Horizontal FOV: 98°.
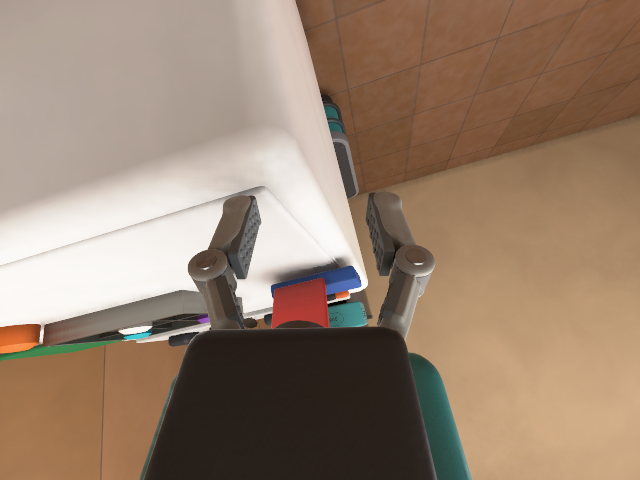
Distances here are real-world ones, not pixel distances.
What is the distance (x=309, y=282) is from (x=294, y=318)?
45 millimetres

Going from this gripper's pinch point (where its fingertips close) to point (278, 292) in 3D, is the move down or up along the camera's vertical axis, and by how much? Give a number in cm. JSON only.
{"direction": "down", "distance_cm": 6.8}

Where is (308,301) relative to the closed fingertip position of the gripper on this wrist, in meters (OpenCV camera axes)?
(-0.009, 0.074, 0.173)

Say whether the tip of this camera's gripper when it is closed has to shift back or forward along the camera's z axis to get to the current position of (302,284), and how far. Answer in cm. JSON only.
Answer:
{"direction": "forward", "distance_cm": 19.2}

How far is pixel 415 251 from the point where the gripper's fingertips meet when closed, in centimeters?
4.6

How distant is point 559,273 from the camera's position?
5.721 feet

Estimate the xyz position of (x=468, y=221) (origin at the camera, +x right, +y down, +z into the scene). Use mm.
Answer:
(1032, -129, 1944)

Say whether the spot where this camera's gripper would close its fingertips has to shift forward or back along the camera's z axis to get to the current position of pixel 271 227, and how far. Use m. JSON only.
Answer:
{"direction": "forward", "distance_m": 0.063}

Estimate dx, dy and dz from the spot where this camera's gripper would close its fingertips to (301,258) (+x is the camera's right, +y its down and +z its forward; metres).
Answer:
(-0.015, 0.027, 0.154)

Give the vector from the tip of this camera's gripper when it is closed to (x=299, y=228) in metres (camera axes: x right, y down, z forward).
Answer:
(-0.011, 0.001, 0.076)

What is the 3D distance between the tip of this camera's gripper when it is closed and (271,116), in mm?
51

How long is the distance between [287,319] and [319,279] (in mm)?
55

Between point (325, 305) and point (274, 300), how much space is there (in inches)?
2.37

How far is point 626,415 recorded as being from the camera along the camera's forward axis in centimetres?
150.7

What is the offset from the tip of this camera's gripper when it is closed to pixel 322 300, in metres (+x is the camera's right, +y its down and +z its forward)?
(0.006, 0.072, 0.169)

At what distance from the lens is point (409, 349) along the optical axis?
1.82 metres

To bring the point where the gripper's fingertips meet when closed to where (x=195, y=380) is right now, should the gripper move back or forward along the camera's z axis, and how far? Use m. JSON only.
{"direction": "back", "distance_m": 0.084}

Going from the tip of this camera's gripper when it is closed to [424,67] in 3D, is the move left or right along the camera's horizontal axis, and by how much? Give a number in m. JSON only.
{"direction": "right", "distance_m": 0.432}

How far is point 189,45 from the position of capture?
0.14 meters

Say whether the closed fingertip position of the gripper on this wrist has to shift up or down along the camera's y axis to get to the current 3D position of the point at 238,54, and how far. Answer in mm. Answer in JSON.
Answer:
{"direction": "up", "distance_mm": 81}
